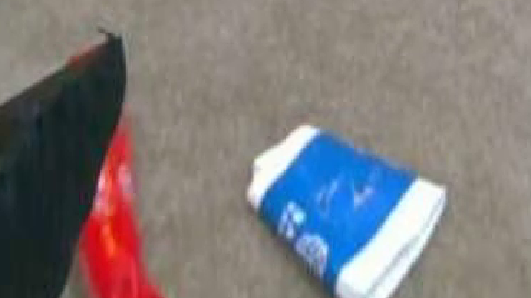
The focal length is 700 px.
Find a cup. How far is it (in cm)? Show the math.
Position in the image: (349, 217)
Opposite edges: (263, 153), (413, 266)
Size in pixels = √((413 - 263)² + (266 - 153)²) = 188 px
True size ≈ 12.5 cm
Distance = focal length × true size / size in pixels = 700 × 12.5 / 188 = 46.5 cm
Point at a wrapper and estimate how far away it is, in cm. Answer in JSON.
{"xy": [122, 268], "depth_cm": 40.8}
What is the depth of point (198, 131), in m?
0.53
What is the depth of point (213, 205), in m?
0.49
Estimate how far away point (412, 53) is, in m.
0.62
